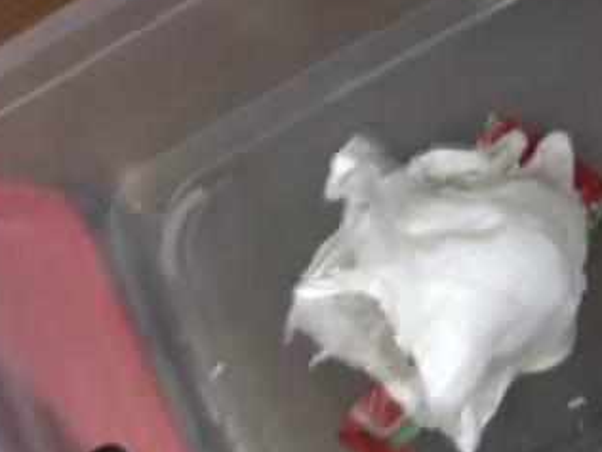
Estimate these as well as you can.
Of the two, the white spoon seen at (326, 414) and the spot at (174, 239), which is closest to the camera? I can't see the white spoon here.
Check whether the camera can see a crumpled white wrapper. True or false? true
